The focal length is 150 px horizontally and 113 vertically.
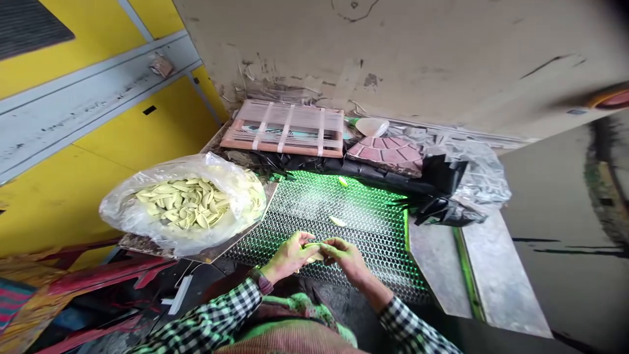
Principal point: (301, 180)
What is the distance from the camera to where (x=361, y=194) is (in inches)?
21.41

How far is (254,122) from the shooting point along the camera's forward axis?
44.1cm

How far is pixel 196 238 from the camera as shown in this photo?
0.353 m

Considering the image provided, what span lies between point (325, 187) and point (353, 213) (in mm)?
145

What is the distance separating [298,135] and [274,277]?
0.437m

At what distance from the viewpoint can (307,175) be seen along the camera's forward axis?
0.562 meters

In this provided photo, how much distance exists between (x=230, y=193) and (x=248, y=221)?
4.92 inches

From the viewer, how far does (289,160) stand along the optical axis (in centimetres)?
39.6

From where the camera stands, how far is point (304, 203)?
507 mm

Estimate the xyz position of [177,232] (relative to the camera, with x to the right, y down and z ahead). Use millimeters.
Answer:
(-283, 157, 354)

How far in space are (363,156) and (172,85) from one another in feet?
4.016

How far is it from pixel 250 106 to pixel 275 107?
7.2 centimetres

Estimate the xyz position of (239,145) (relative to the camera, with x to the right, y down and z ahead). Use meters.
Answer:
(-0.144, -0.109, 0.363)

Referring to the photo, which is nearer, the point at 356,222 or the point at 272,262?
the point at 272,262

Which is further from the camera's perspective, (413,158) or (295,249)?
(413,158)

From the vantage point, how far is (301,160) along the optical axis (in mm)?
388

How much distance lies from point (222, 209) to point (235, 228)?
76mm

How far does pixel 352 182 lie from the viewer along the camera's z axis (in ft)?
1.851

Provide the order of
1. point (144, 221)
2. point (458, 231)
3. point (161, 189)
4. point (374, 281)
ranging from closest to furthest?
point (374, 281) → point (144, 221) → point (161, 189) → point (458, 231)

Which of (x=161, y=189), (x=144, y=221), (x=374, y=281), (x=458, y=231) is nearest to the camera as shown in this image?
(x=374, y=281)

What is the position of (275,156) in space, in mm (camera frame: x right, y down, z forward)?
(-67, -82, 398)

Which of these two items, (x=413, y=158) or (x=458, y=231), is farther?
(x=458, y=231)

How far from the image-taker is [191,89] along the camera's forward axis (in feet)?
3.198
